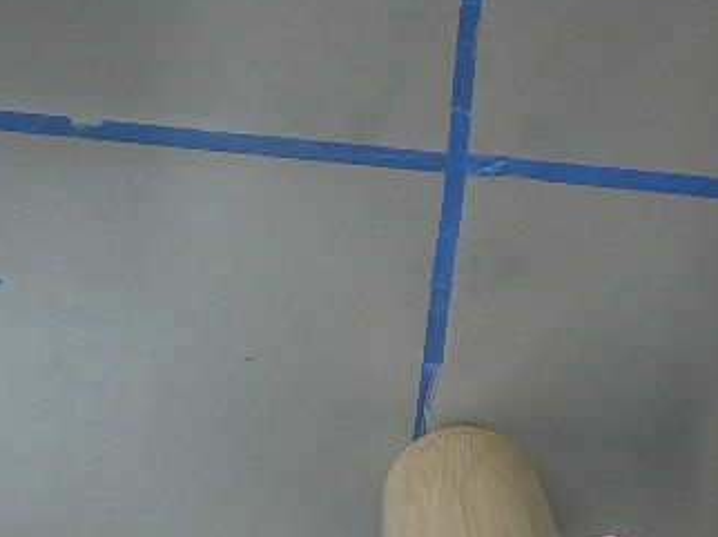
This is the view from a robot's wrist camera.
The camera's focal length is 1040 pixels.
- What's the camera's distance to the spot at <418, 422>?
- 53.0 centimetres
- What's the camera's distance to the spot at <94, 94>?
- 50.3 centimetres
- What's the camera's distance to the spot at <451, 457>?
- 49.0 centimetres
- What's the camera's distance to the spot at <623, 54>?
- 48.9 centimetres
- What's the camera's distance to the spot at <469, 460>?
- 48.4 centimetres
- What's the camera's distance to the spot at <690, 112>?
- 49.3 centimetres
